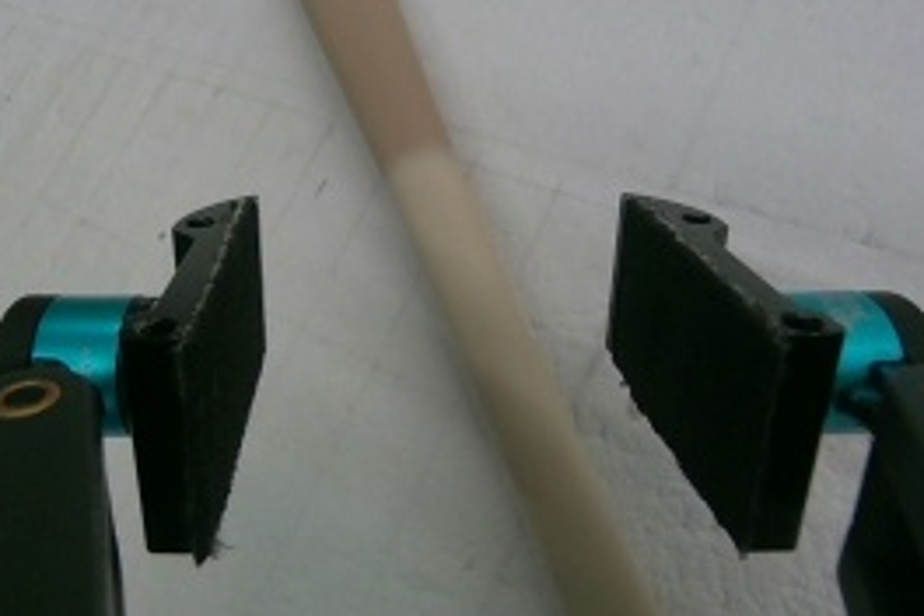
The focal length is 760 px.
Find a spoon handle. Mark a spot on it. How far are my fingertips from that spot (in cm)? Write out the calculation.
Where the fingertips would meet: pixel (421, 270), depth ≈ 11.2 cm
Spoon handle: pixel (442, 204), depth ≈ 16.0 cm
Forward = object depth − fingertip depth = 16.0 − 11.2 = 4.8 cm
Right of the fingertips ≈ 0.8 cm
Down from the fingertips ≈ -1.1 cm
Distance = √(forward² + right² + down²) = √(4.8² + 0.8² + (-1.1)²) = 5.0 cm
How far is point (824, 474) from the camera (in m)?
0.118
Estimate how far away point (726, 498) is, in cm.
7.8
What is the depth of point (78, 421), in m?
0.064
